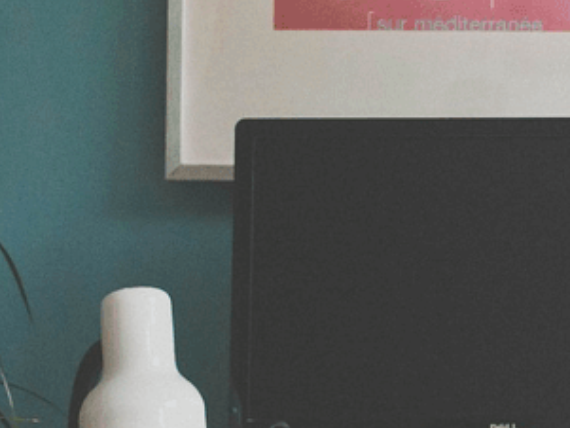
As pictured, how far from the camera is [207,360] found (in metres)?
1.66

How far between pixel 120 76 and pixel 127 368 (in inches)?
21.0

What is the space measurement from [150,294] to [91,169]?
1.40 ft

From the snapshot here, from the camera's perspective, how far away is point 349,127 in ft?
4.76

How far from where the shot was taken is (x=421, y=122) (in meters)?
1.44

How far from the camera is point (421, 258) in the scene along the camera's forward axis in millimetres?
1412

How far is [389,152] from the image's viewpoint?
1.45 m

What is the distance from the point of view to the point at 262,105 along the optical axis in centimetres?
165

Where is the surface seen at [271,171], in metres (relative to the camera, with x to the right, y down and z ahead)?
(-0.01, -0.05, 1.46)

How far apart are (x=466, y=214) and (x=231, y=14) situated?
0.44 m

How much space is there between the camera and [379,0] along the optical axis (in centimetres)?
164

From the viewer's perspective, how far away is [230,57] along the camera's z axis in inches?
65.9

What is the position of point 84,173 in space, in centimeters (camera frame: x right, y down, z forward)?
(-24, -5, 173)

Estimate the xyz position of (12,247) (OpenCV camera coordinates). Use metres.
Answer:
(-0.32, 0.05, 1.74)

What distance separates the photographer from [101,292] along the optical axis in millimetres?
1711
